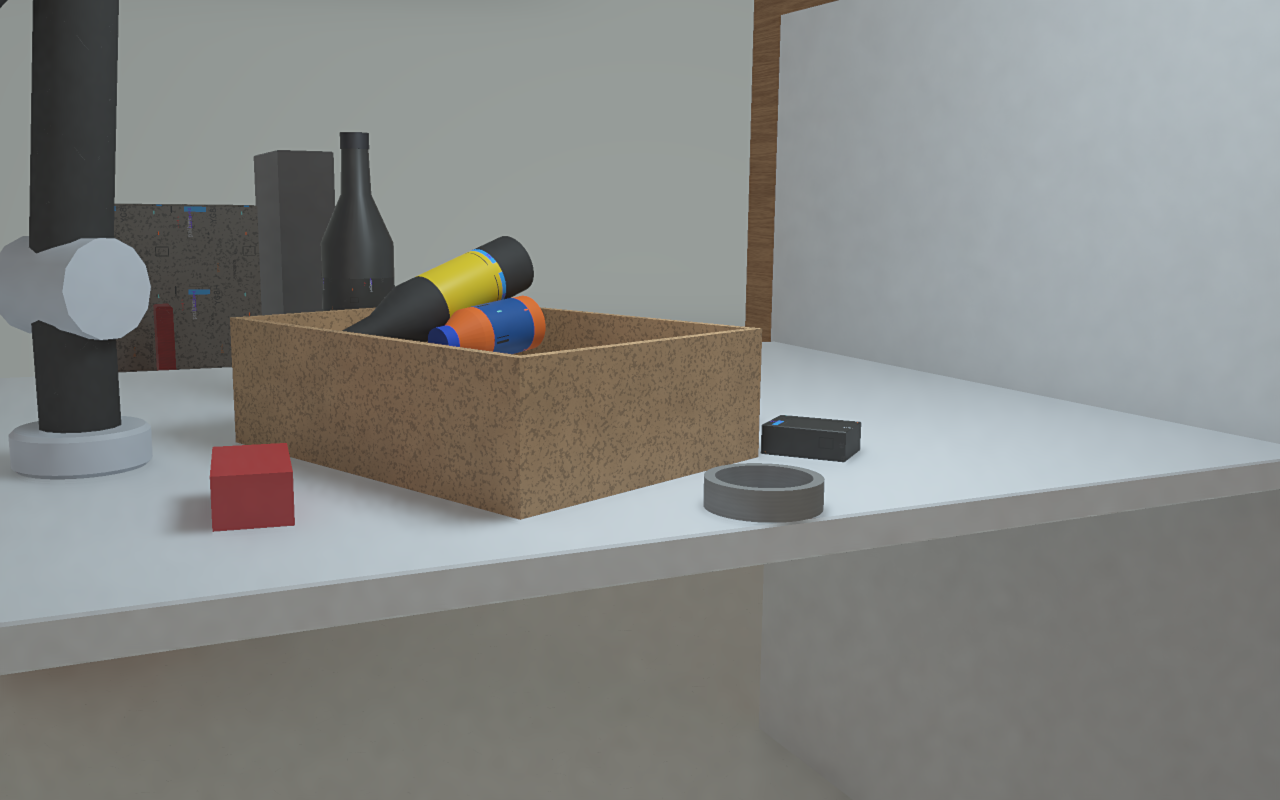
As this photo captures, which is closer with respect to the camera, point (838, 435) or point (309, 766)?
point (838, 435)

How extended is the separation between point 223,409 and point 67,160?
0.399 meters

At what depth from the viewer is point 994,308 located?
1511 millimetres

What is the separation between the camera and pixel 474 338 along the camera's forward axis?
41.96 inches

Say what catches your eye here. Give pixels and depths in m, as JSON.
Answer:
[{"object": "box", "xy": [811, 438], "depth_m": 1.061}]

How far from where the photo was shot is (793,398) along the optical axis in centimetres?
140.2

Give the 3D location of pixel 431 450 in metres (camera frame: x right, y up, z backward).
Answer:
(-0.164, -0.040, -0.908)

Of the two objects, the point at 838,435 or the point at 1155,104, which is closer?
the point at 838,435

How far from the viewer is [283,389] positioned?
104.0 cm

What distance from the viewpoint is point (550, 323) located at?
47.96 inches

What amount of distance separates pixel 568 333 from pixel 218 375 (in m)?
0.586

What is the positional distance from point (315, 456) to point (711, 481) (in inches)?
14.63

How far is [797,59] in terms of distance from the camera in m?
1.879

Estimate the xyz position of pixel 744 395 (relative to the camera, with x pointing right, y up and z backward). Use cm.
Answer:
(9.4, 0.4, -104.2)

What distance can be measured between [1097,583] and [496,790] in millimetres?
1019

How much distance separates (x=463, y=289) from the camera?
110.3 cm

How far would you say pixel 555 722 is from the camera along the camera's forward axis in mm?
2134

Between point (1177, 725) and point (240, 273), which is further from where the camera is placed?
point (240, 273)
